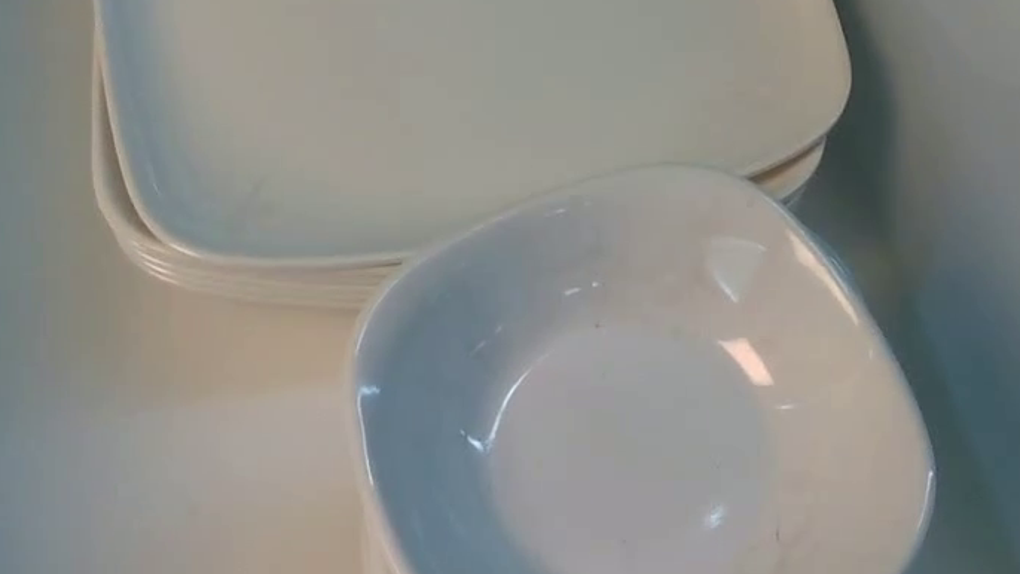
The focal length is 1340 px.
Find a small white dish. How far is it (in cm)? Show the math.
Position in the image: (647, 469)
Opposite edges: (396, 571), (874, 325)
Size in pixels = sqrt((874 - 396)^2 + (571 - 325)^2) = 538 px
Real size ≈ 12.7 cm
Depth = focal length * real size / size in pixels = 1340 * 12.7 / 538 = 31.6 cm
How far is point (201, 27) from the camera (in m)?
0.440
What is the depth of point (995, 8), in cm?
38.9
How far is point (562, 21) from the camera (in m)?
0.452
